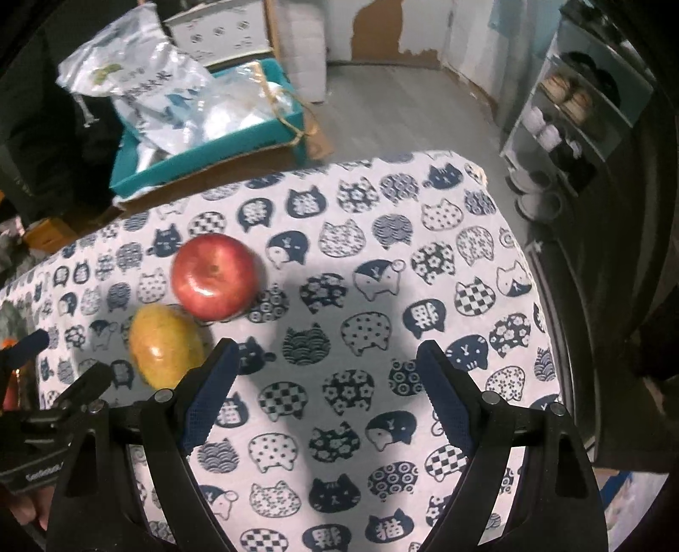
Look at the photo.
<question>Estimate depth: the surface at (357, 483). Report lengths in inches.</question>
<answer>around 6.4 inches</answer>
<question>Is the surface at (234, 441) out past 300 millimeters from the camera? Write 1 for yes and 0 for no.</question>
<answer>0</answer>
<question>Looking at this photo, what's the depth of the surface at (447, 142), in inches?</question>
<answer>around 33.2 inches</answer>
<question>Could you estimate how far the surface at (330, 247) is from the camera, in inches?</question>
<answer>around 9.4 inches</answer>
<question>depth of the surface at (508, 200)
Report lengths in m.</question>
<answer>around 0.735 meters</answer>
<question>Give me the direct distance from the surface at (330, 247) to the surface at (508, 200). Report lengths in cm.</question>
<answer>around 83.6 centimeters</answer>
